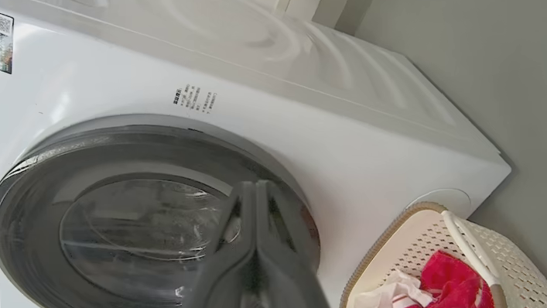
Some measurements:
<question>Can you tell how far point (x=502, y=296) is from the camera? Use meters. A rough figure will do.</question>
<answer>0.40 m from the camera.</answer>
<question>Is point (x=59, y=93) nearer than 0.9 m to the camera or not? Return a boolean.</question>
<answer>True</answer>
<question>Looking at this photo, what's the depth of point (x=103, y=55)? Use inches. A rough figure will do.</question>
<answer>Roughly 16 in.</answer>
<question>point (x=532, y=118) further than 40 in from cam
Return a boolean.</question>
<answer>False</answer>
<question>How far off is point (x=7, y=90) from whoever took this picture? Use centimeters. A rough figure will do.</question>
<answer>Around 43 cm.</answer>
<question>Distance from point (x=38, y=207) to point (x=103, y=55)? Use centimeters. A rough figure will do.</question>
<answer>Somewhere around 24 cm.</answer>
